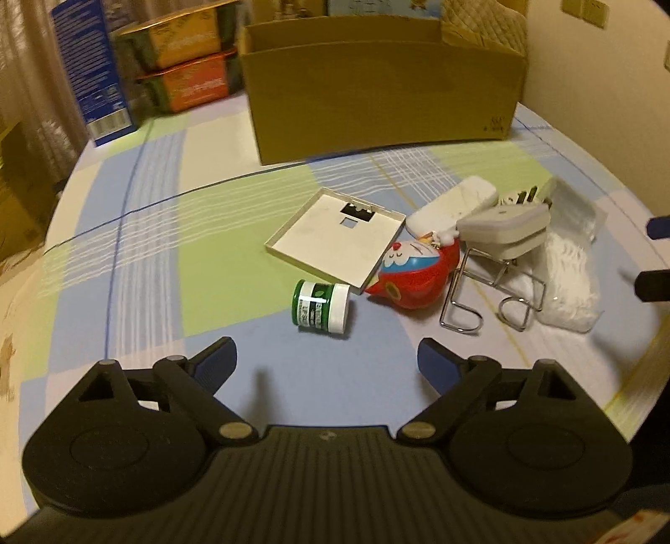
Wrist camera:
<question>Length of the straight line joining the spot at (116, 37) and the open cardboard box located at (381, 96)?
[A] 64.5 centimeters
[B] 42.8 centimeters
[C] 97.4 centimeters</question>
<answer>B</answer>
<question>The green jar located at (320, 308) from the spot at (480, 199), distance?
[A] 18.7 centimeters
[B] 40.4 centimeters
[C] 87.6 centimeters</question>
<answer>A</answer>
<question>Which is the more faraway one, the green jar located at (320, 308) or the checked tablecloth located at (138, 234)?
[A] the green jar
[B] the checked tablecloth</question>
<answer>B</answer>
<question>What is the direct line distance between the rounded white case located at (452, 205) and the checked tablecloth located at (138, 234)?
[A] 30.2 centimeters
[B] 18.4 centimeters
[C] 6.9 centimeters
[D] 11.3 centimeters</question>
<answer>A</answer>
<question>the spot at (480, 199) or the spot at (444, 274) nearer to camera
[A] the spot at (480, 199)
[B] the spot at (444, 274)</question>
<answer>B</answer>
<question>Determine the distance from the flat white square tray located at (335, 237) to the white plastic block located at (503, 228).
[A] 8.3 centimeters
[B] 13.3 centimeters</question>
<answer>B</answer>
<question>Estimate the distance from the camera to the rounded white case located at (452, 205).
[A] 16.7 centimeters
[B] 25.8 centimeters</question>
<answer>B</answer>
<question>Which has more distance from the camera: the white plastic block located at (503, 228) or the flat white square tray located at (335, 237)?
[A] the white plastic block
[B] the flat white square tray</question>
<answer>B</answer>
